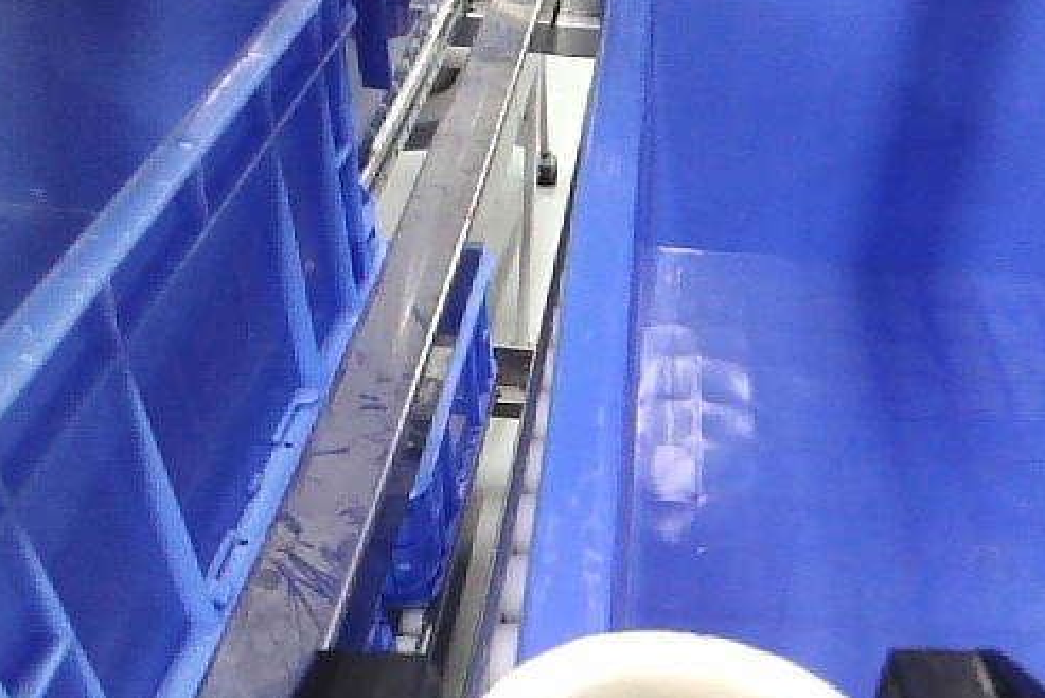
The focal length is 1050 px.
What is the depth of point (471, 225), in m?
0.544
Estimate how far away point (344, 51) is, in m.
0.469
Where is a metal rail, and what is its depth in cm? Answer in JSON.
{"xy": [310, 592], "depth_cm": 36.2}
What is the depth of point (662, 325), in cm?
52.7
